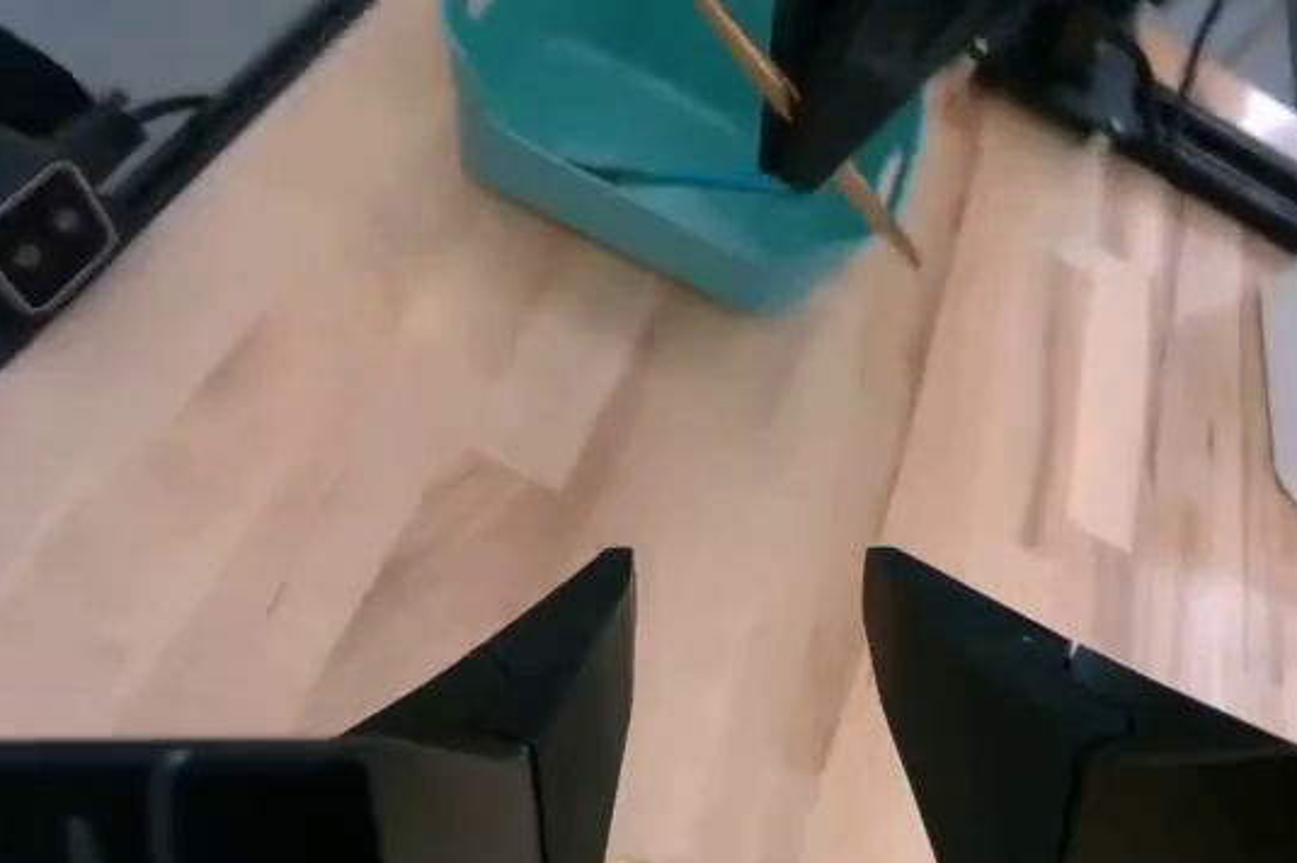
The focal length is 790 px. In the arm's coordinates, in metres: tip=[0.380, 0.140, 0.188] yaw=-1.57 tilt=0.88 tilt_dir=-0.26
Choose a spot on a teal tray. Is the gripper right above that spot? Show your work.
Teal tray: pixel (600, 81)
Spot straight below the gripper: (548, 739)
Offset right in the image ≈ -0.004 m
Offset up in the image ≈ 0.329 m
Image right, in the arm's axes = (cos(yaw), sin(yaw)) = (cos(-1.57), sin(-1.57)) = (0.001, -1.000)
Image up, in the arm's axes = (-sin(yaw), cos(yaw)) = (1.000, 0.001)
Move = offset right × image right + offset up × image up = -0.004 × (0.001, -1.000) + 0.329 × (1.000, 0.001) = (0.329, 0.004) m
New position = tip + move = (0.380, 0.140) + (0.329, 0.004) = (0.709, 0.144) m
Length of the move = √(0.329² + 0.004²) = 0.329 m
Lined up (within 0.02 m)? 0.329 ≥ 0.02, so no
